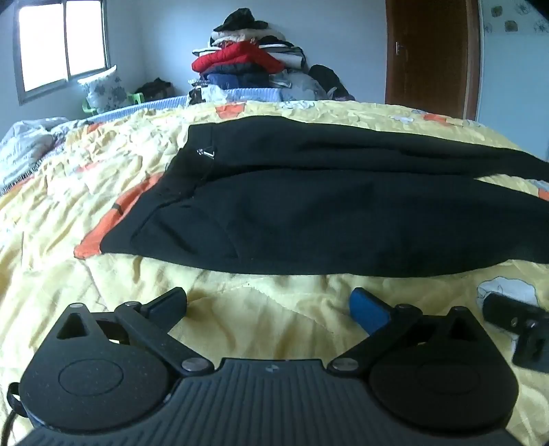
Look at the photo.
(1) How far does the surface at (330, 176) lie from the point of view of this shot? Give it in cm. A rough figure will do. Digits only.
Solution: 24
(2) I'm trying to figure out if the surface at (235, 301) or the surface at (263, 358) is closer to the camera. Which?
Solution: surface at (263, 358)
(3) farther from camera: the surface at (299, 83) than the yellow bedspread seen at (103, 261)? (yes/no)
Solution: Yes.
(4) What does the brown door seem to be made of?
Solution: It seems to be made of wood.
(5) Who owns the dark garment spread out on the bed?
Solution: Can't tell from the photo.
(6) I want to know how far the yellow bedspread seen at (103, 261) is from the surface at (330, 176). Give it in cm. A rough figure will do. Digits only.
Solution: 22
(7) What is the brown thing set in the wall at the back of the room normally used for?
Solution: It is a door, used for going in and out of a room or closing it off.
